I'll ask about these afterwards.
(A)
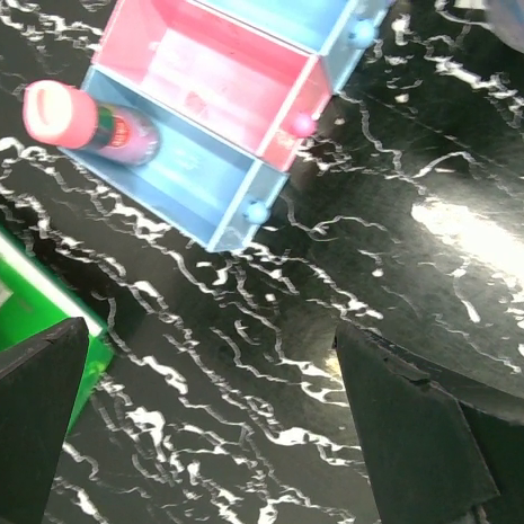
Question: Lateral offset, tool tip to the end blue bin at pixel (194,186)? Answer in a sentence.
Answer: The off-center distance of the end blue bin at pixel (194,186) from the gripper centerline is 20 millimetres left.

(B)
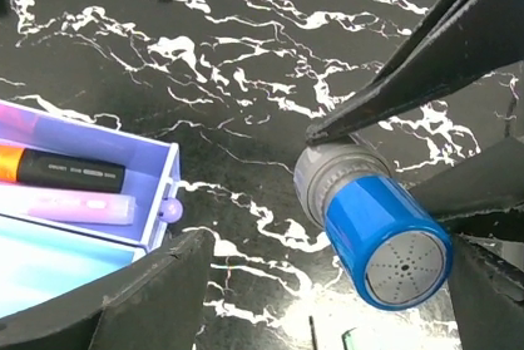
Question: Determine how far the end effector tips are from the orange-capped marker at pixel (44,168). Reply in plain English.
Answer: Distance from the fingertips to the orange-capped marker at pixel (44,168): 307 millimetres.

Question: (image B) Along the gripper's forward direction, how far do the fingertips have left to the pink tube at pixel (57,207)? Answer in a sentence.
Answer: For the fingertips to be even with the pink tube at pixel (57,207), the arm must advance 135 millimetres.

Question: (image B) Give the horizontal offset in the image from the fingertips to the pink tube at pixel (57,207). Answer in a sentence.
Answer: Measured left/right from the fingertips, the pink tube at pixel (57,207) sits 203 millimetres left.

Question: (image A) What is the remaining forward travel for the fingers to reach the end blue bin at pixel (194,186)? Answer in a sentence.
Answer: Projected onto the approach axis, the distance from the fingertips to the end blue bin at pixel (194,186) comes to 238 millimetres.

